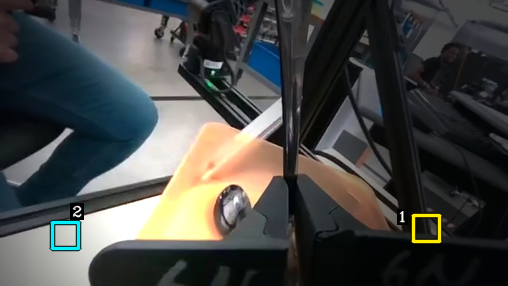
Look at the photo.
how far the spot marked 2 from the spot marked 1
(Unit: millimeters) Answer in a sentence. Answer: It comes to 311 millimetres.
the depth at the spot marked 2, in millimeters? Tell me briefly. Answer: Approximately 190 millimetres.
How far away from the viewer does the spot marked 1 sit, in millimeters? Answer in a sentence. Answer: I'd estimate 244 millimetres.
